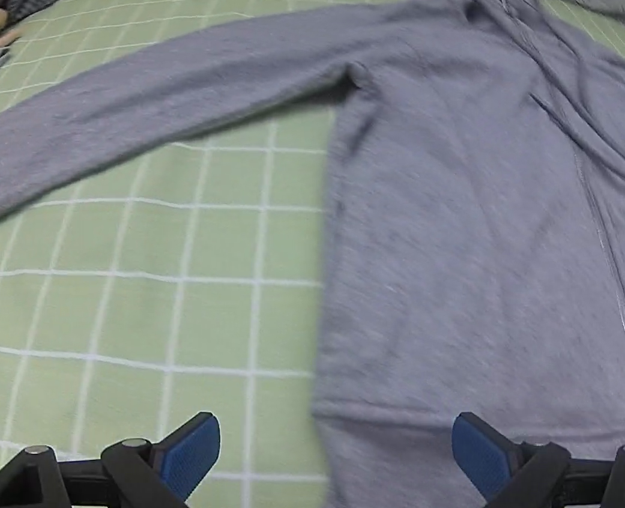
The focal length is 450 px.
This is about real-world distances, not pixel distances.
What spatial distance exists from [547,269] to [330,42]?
22.1cm

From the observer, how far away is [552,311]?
0.665ft

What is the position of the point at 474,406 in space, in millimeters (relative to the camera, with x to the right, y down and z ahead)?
(69, 63, 174)

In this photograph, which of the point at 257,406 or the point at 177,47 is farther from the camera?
the point at 177,47

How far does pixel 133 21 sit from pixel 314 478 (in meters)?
0.414

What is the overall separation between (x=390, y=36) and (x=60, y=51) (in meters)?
0.293

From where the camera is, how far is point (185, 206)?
23.7cm

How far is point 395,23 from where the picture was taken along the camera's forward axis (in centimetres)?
33.9

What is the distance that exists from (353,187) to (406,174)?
3.4 centimetres

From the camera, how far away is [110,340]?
0.191 meters

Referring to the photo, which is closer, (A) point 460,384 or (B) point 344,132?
(A) point 460,384

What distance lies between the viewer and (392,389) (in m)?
0.177

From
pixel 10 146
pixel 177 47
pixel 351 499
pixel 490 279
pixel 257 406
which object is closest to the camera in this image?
pixel 351 499

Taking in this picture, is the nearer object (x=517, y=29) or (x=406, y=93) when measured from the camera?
(x=406, y=93)

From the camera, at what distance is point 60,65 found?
327 millimetres

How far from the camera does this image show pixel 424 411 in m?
0.171

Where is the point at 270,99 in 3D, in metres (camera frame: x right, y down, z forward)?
(-0.028, -0.103, 0.287)

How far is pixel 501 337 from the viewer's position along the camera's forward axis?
0.193 meters

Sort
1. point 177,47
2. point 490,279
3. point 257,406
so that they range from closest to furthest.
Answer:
1. point 257,406
2. point 490,279
3. point 177,47

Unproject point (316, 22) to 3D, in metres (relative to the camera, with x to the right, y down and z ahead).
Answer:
(0.001, -0.198, 0.348)

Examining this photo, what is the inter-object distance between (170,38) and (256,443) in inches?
12.71

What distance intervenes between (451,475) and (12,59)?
0.493 meters

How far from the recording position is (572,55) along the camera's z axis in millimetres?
360
